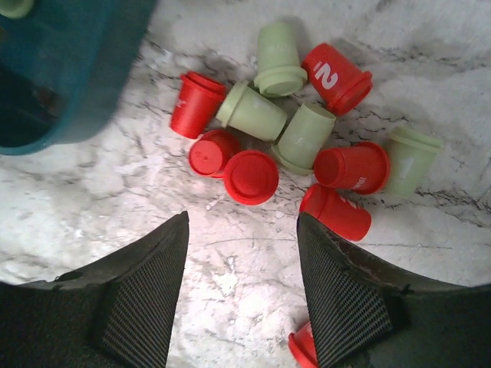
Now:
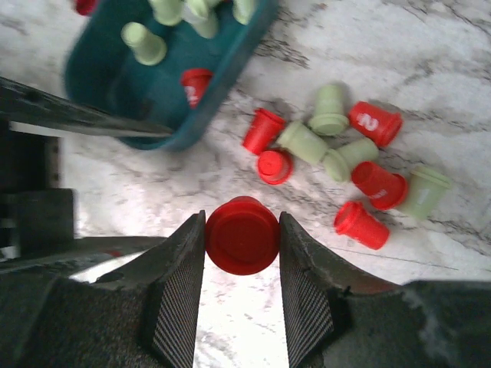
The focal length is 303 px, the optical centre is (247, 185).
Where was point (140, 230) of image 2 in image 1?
[57, 249]
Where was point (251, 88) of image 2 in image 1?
[168, 39]
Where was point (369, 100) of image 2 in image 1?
[331, 38]
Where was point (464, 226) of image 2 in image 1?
[459, 195]
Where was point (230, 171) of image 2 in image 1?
[159, 159]
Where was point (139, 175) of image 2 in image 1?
[41, 179]
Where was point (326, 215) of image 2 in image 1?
[289, 202]
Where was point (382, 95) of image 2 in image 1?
[348, 30]
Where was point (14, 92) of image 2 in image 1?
moved
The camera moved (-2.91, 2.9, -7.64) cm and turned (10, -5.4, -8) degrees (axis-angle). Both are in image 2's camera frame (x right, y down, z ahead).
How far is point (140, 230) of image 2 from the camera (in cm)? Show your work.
Match in image 1: (57, 249)
Lens distortion: small
Without the rotation = (57, 249) rotated by (-10, 5.4, 8) degrees = (77, 276)
Disparity in x = 77 - 140 = -63 px
Pixels from centre = 77 - 247 = -170 px
Depth = (focal length * move right - pixels from centre * move ahead) / disparity = (303 * (-2.91) - (-170) * (-7.64)) / (-63) = (-881.73 - 1298.8) / (-63) = -2180.53 / (-63) = 34.6 cm
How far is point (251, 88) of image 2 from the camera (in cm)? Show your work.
Match in image 1: (168, 39)
Lens distortion: small
Without the rotation = (168, 39) rotated by (-10, 5.4, 8) degrees = (218, 95)
Disparity in x = 218 - 251 = -33 px
Pixels from centre = 218 - 247 = -29 px
Depth = (focal length * move right - pixels from centre * move ahead) / disparity = (303 * (-2.91) - (-29) * (-7.64)) / (-33) = (-881.73 - 221.56) / (-33) = -1103.29 / (-33) = 33.4 cm
